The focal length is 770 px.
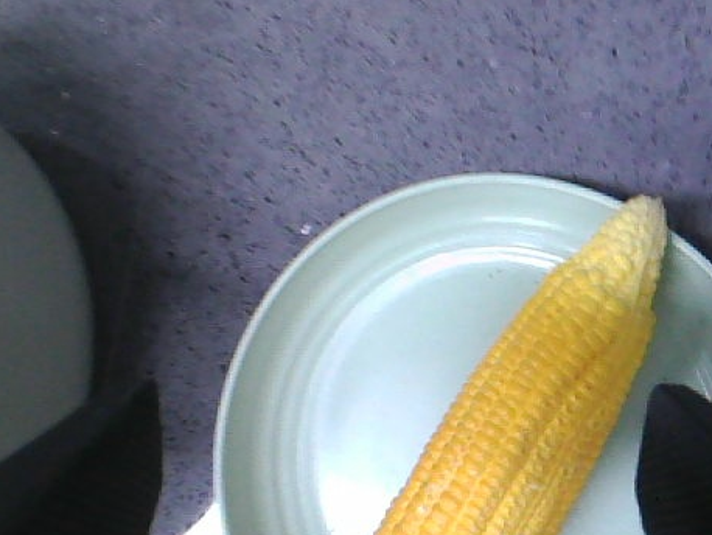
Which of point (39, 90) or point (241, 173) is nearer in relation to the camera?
point (241, 173)

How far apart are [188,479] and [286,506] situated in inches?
1.94

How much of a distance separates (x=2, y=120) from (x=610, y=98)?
0.895ft

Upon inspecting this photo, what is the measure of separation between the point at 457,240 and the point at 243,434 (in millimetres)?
107

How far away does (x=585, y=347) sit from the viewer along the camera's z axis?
228 millimetres

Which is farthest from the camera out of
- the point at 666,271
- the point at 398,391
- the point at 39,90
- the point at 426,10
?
the point at 39,90

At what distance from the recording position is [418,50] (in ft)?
1.040

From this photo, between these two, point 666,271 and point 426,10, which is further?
point 426,10

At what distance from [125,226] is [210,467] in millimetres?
111

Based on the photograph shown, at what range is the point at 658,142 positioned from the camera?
0.920 ft

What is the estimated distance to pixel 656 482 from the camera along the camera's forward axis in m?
0.114

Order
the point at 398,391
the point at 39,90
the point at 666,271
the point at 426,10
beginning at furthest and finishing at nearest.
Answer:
the point at 39,90, the point at 426,10, the point at 398,391, the point at 666,271

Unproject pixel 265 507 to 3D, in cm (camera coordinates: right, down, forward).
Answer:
(-3.3, 8.8, 28.9)

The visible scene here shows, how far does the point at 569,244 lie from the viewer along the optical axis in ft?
0.877

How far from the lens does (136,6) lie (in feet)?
1.192

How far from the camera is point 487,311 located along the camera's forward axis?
282 millimetres

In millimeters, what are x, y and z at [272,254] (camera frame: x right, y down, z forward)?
(-34, -5, 322)

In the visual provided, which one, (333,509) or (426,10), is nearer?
(333,509)

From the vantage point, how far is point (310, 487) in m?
0.294

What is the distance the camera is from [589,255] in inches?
9.21

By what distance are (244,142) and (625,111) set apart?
0.157 m

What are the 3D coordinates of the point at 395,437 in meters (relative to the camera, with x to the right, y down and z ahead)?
(0.015, 0.063, 0.288)

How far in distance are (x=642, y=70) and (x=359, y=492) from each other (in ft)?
0.625
